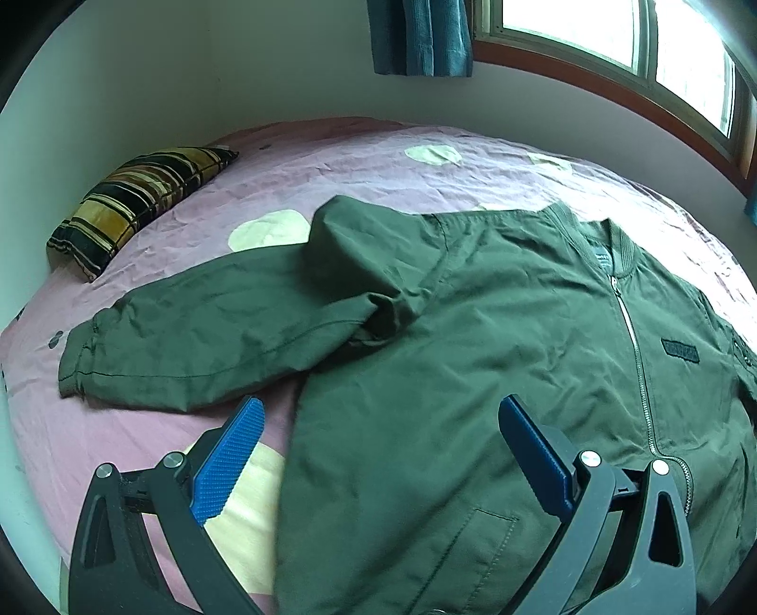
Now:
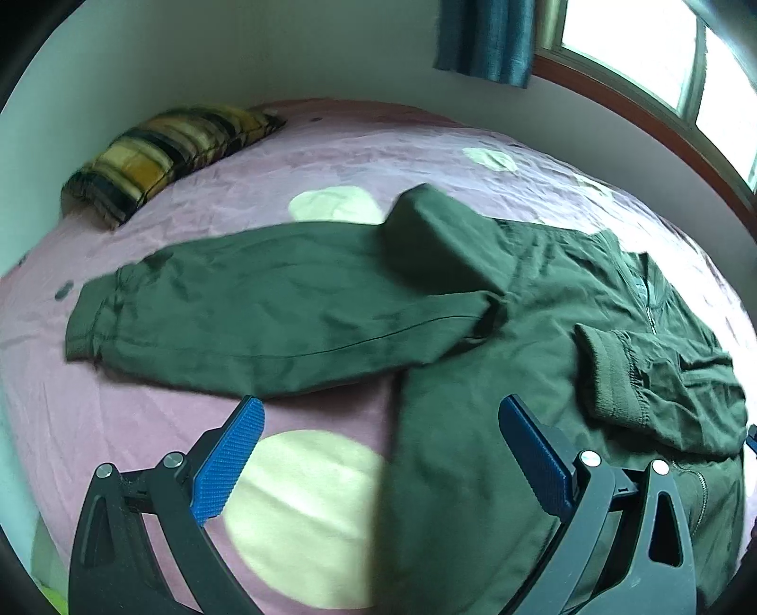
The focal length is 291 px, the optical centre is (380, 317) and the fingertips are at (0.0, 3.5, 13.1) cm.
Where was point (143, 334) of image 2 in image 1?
[111, 368]
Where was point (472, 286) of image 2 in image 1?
[369, 289]
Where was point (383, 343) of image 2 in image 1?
[273, 354]
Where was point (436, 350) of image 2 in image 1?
[309, 357]
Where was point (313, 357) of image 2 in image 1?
[228, 372]
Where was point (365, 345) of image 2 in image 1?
[262, 357]
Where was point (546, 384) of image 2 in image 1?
[451, 379]
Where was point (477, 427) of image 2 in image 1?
[363, 427]
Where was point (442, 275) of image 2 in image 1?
[348, 282]
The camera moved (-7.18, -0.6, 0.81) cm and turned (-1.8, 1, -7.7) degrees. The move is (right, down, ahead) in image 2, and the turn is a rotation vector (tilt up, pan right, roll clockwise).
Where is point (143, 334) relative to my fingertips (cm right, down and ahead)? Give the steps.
Same point in image 1: (111, 368)
Lens distortion: too large to triangulate
Depth ≈ 15.5 cm
Right of the camera ≈ -16.8 cm
Down from the camera ≈ 1.2 cm
Offset = (right, down, depth) - fingertips = (-16.8, 1.2, 15.5) - (0.0, 3.5, 13.1) = (-16.8, -2.3, 2.4) cm
Is that point where the fingertips would close? no
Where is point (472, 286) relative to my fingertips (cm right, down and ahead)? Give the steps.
Same point in image 1: (369, 289)
Lens distortion: small
Corrected for the turn = (369, 289) rotated by (1.8, -1, 7.7) degrees = (368, 278)
Parallax in x = 368 - 472 = -104 px
Pixels from centre = 368 - 380 = -12 px
Depth = (focal length * move right - pixels from centre * move ahead) / parallax = (291 * (-7.18) - (-12) * 0.81) / (-104) = (-2089.38 - (-9.72)) / (-104) = -2079.66 / (-104) = 20.0 cm
Right of the camera ≈ 6.6 cm
Down from the camera ≈ -2.2 cm
Offset = (right, down, depth) - fingertips = (6.6, -2.2, 20.0) - (0.0, 3.5, 13.1) = (6.6, -5.7, 6.9) cm
Is that point where the fingertips would close? no
